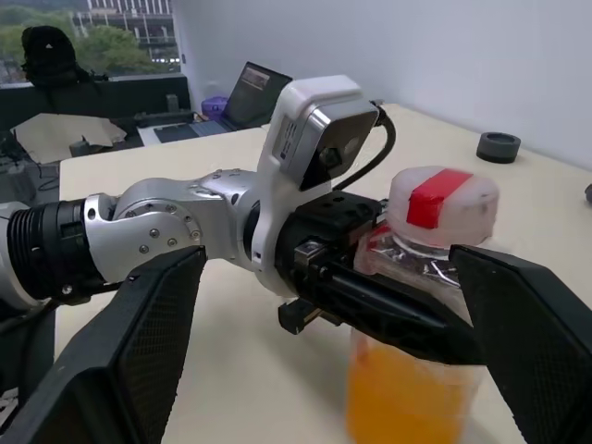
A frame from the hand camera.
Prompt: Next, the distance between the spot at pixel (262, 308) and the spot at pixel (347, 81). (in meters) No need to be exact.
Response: Somewhere around 0.22 meters.

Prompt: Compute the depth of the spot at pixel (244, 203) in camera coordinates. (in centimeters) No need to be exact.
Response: The spot at pixel (244, 203) sits about 21 centimeters away.

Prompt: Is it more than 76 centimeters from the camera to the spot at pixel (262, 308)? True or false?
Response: false

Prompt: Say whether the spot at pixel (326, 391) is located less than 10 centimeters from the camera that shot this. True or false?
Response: false

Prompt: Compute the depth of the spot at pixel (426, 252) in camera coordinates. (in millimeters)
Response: 131 millimeters.

